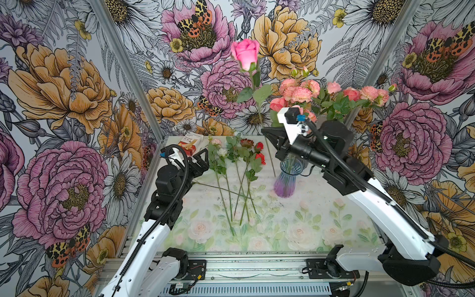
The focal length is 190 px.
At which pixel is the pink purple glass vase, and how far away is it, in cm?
(284, 185), 87.0 cm
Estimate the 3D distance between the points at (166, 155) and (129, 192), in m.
0.504
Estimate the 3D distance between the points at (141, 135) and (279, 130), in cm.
85.2
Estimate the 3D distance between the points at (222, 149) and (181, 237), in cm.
49.9
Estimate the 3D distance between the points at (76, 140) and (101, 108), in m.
0.179
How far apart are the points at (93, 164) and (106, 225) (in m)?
0.268
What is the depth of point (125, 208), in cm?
90.6
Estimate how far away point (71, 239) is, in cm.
61.8
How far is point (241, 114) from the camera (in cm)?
115.0
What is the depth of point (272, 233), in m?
0.850
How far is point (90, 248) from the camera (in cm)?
69.9
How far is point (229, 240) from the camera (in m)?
0.829
